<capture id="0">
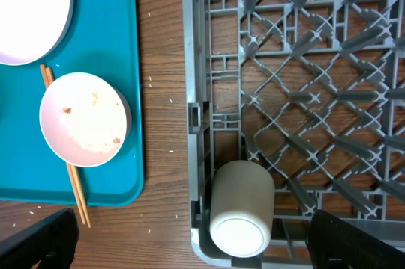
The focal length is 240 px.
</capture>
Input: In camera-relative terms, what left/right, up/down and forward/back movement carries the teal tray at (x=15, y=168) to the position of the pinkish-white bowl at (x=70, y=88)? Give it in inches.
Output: right 5.0 inches, then up 4.6 inches, then back 2.9 inches
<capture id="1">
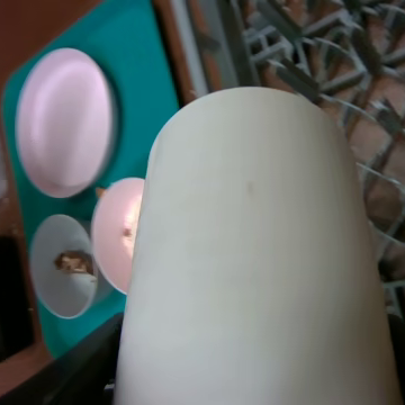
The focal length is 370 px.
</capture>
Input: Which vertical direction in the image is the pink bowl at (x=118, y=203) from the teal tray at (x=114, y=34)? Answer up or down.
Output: down
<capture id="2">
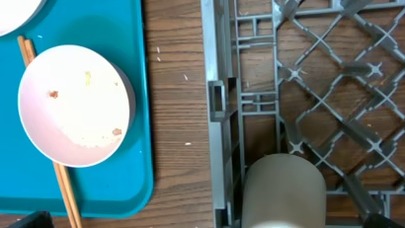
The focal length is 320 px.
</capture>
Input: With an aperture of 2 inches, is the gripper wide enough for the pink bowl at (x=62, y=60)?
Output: no
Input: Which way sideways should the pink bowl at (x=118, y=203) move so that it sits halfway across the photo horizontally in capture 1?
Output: right
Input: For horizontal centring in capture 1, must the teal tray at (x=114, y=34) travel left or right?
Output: right
